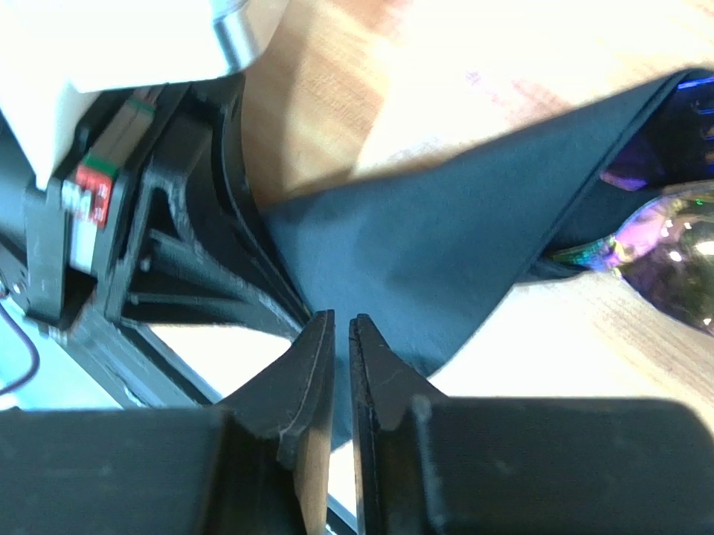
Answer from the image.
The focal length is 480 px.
Estimate, in the real 3D scene, the distance from pixel column 577, row 341 to the folded black napkin at pixel column 431, row 245. No need to be exact. The distance is about 2 in.
Let me check the distance from pixel column 483, row 168 to pixel column 63, row 200. No need to be exact. My estimate is 4 in.
How far does pixel column 233, row 107 lie from the point of view of this shot? No need to be exact. The depth is 6 in.
Let me know the depth of the folded black napkin at pixel column 431, row 245. No need to be exact. It's about 6 in away.
Less than 10 in between the lens and pixel column 454, row 180? True or false? True.
distance camera pixel column 326, row 33
No need to be exact. Approximately 6 in.
Tell me the distance from the camera to pixel column 577, row 341. No need to be exact. 6 in or so.
